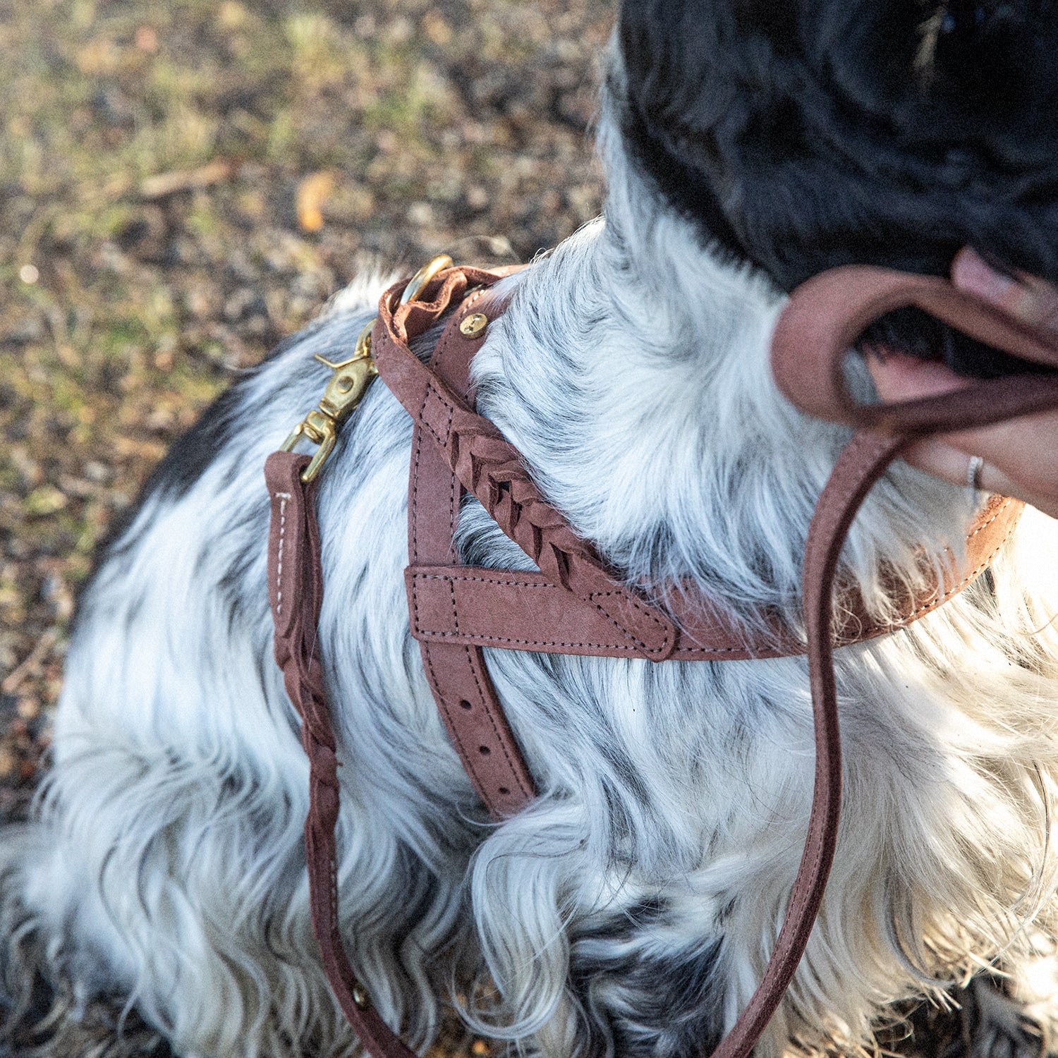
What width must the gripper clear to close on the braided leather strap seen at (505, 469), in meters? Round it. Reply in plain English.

The braided leather strap seen at (505, 469) is approximately 0.02 meters in width.

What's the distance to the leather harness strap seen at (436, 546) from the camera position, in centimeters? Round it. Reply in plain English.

The camera is separated from the leather harness strap seen at (436, 546) by 64 centimeters.

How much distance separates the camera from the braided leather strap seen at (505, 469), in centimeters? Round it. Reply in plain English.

The braided leather strap seen at (505, 469) appears at a camera distance of 62 centimeters.

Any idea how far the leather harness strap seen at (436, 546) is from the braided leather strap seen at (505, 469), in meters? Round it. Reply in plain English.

The real-world distance between the leather harness strap seen at (436, 546) and the braided leather strap seen at (505, 469) is approximately 0.04 meters.

